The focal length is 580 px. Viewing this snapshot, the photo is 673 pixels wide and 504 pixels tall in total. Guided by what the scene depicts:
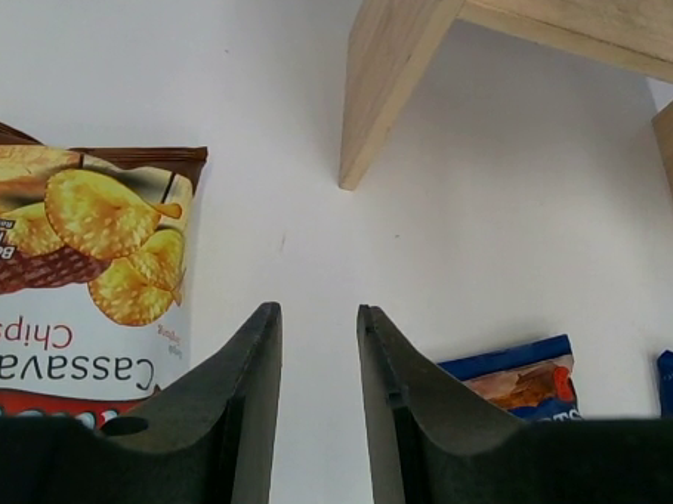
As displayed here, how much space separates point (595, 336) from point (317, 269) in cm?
26.4

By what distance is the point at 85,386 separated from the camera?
0.315 metres

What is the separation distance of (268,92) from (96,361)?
31.6 cm

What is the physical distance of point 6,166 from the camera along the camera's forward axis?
357 mm

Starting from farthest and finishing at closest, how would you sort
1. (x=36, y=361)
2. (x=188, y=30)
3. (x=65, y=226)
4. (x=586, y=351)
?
1. (x=188, y=30)
2. (x=586, y=351)
3. (x=65, y=226)
4. (x=36, y=361)

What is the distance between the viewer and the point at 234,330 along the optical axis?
1.418ft

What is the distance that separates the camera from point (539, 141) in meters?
0.622

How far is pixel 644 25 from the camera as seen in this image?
38.1cm

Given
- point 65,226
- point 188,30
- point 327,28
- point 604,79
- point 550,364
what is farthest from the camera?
point 604,79

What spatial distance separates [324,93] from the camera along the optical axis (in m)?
0.564

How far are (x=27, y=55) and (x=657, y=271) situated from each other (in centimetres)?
62.9

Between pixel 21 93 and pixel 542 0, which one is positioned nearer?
pixel 542 0

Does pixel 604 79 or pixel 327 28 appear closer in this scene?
pixel 327 28

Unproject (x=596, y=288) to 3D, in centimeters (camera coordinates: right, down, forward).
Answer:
(24.9, 3.5, 55.1)

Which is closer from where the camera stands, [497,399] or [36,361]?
[36,361]

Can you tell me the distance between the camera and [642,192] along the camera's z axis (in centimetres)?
63.2

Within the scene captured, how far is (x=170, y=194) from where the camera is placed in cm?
40.2

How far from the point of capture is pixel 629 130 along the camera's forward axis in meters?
0.674

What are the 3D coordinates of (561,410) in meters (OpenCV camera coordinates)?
(0.173, 0.122, 0.444)

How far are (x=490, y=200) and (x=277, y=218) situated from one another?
0.706 ft

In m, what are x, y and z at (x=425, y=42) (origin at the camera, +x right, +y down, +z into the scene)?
(0.057, -0.135, 0.367)

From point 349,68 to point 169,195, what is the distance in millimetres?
257

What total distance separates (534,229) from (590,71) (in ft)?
0.901
